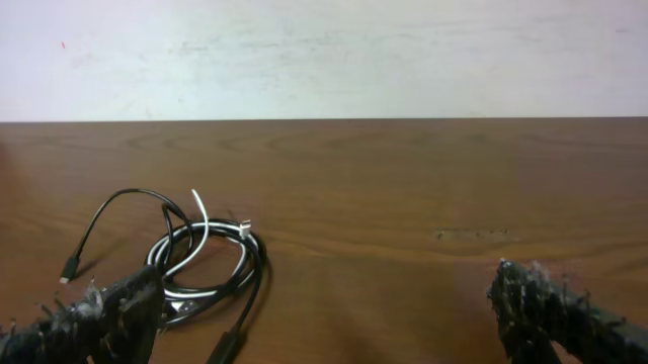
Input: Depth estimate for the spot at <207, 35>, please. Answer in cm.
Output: Roughly 57.7 cm from the viewpoint.
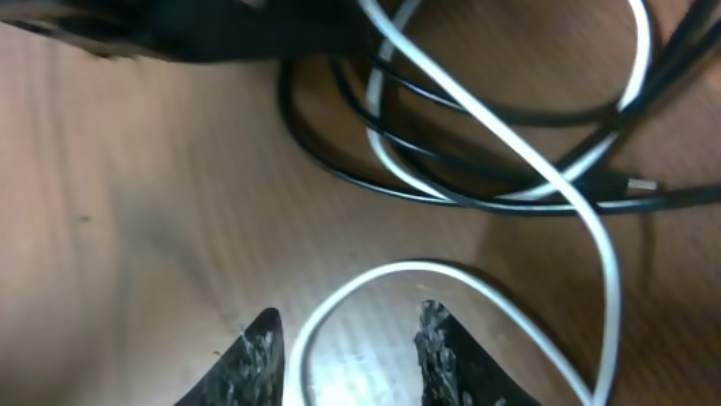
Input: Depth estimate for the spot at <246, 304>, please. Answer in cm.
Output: Roughly 17.9 cm from the viewpoint.
